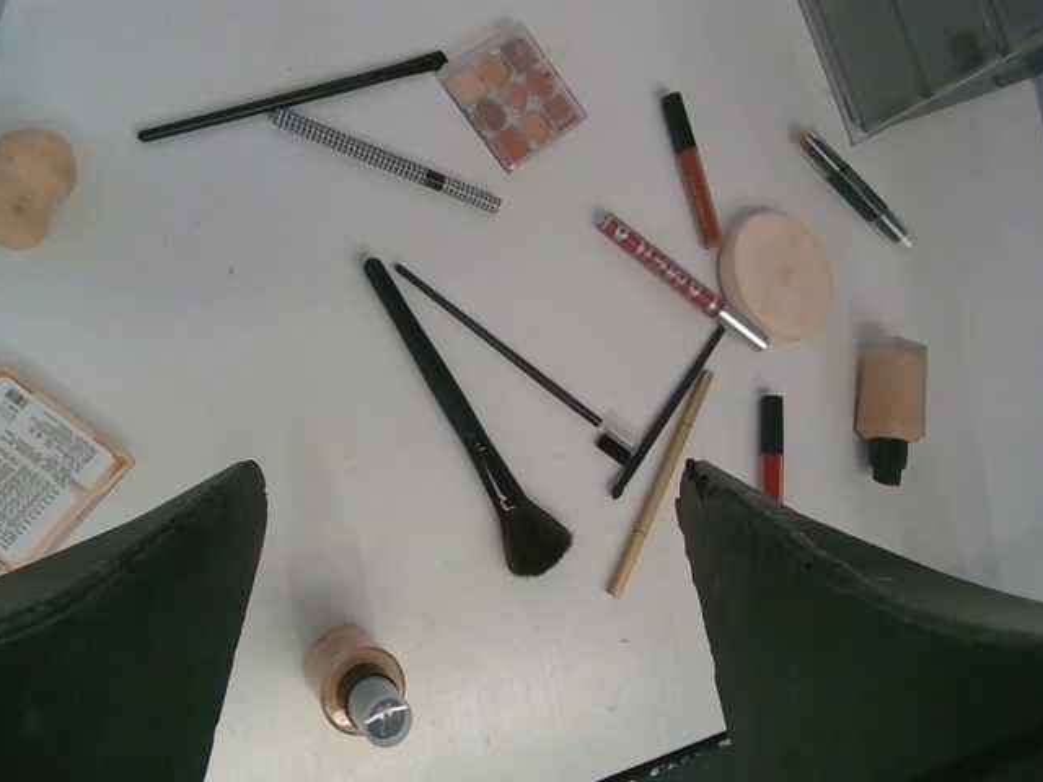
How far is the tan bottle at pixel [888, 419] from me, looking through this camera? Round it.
Roughly 46 cm

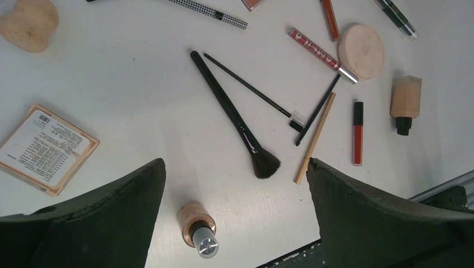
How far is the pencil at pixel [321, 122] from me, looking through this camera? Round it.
Roughly 37 cm

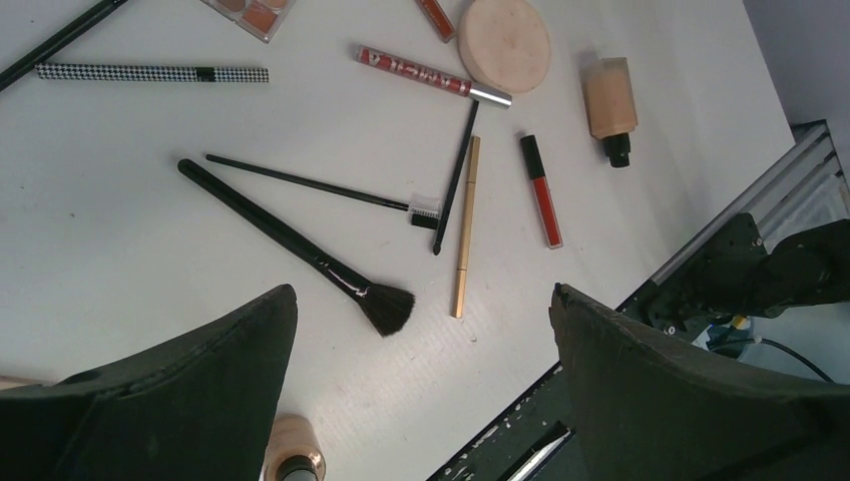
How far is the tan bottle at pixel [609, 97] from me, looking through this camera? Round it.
Roughly 39 cm

